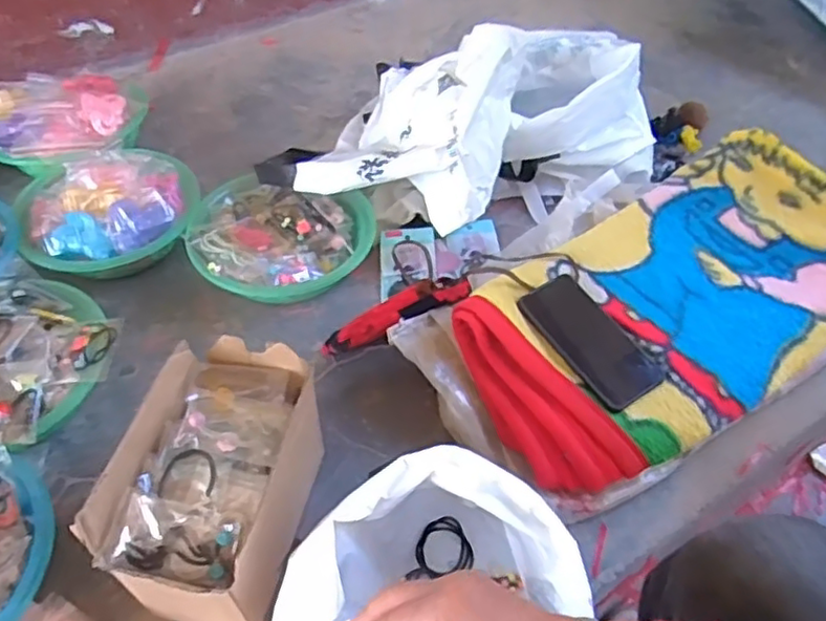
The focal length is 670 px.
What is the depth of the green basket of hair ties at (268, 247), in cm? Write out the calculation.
Edge pixels: (188, 223), (370, 252)
Physical span across the line of sight ≈ 24.4 cm
Span in the image = √((370 - 188)² + (252 - 223)²) = 184 px
Depth = focal length × physical span / span in the image = 670 × 24.4 / 184 = 88.8 cm
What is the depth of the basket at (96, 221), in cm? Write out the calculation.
Edge pixels: (19, 241), (200, 190)
Physical span across the line of sight ≈ 25.5 cm
Span in the image = √((200 - 19)² + (241 - 190)²) = 188 px
Depth = focal length × physical span / span in the image = 670 × 25.5 / 188 = 90.9 cm
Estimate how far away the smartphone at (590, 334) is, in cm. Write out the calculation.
Edge pixels: (542, 285), (641, 396)
Physical span across the line of sight ≈ 16.6 cm
Span in the image = √((641 - 542)² + (396 - 285)²) = 149 px
Depth = focal length × physical span / span in the image = 670 × 16.6 / 149 = 74.6 cm
